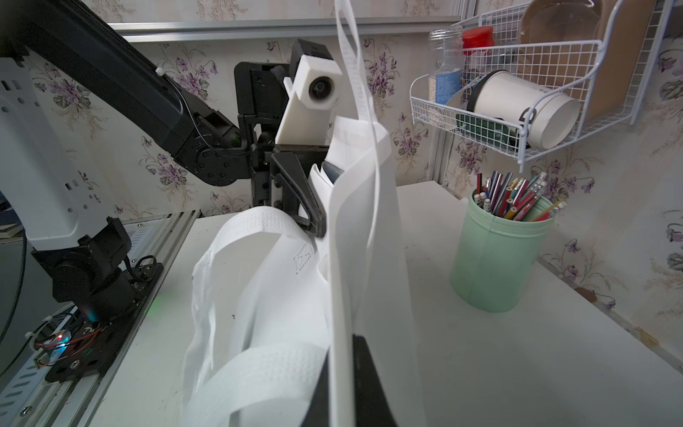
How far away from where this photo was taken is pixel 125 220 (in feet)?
2.133

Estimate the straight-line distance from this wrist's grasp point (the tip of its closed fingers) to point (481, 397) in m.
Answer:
0.290

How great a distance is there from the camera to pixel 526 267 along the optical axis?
1.088 ft

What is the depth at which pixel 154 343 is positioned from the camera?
0.357 m

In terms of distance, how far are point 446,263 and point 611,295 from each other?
25.1cm

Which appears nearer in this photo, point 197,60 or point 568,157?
point 568,157

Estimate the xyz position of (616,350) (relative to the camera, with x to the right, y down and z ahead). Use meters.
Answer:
(0.364, 0.173, 0.319)

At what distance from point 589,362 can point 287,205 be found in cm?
42.5

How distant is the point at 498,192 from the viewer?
375 millimetres

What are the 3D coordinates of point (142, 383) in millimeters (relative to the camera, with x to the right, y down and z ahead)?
(-264, 209, 313)

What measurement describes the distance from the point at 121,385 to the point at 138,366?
0.024 metres

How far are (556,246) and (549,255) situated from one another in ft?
0.073

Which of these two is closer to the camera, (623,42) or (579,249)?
(623,42)

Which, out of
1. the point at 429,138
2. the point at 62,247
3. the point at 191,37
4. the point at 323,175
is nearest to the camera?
the point at 323,175

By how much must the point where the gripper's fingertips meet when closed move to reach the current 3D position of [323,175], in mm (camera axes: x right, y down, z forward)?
(-17, -79, 102)

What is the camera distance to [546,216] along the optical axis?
11.87 inches

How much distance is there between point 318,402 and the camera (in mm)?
63

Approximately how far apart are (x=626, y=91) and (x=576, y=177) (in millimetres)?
144

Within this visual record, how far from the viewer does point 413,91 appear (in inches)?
21.49

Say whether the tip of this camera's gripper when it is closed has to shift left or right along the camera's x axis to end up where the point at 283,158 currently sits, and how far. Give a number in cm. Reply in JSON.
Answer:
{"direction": "left", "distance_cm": 5.3}

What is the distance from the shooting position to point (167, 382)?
0.312m

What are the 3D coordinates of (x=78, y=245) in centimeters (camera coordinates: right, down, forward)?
(-34.5, 4.1, 31.0)

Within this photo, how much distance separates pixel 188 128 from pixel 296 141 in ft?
0.394

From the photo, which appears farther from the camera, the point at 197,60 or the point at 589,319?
the point at 197,60

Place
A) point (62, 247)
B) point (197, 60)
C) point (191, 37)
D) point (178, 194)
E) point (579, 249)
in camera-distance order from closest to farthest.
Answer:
point (62, 247)
point (579, 249)
point (191, 37)
point (197, 60)
point (178, 194)

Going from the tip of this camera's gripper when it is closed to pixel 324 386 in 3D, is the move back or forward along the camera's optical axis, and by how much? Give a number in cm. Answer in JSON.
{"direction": "back", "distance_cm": 2.5}

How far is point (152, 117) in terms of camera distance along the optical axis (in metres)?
0.247
